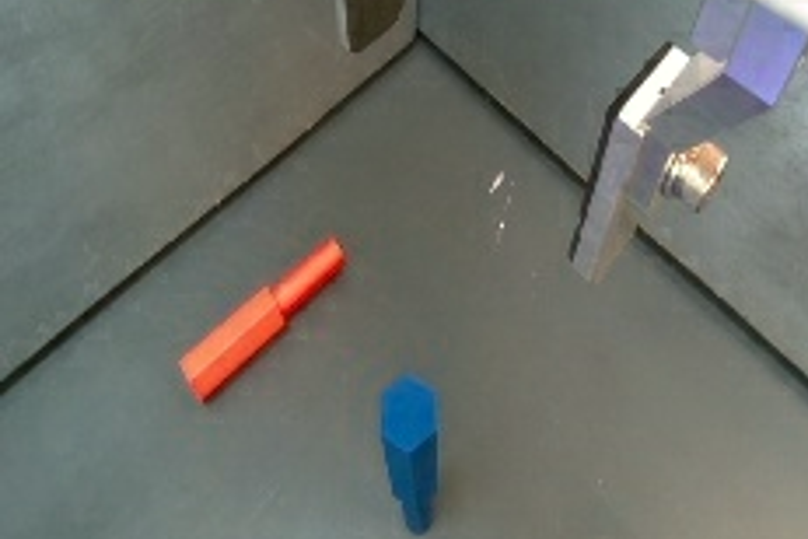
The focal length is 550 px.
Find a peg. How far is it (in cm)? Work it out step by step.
Location: (407, 453)
Opposite edges: (386, 455), (435, 455)
Apparent span = 435 − 386 = 49 px
Actual span ≈ 1.8 cm
Depth = focal length × actual span / apparent span = 550 × 1.8 / 49 = 20.2 cm
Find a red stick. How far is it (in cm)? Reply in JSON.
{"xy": [260, 327], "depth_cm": 30.8}
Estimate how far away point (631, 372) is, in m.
0.313
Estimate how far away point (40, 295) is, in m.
0.311
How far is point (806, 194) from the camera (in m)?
0.299
